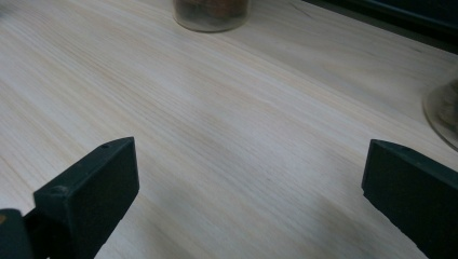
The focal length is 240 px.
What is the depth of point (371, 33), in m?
0.185
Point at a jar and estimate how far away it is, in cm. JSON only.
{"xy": [202, 15], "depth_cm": 17.3}
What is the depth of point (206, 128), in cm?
13.2
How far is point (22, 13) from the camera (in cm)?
19.4
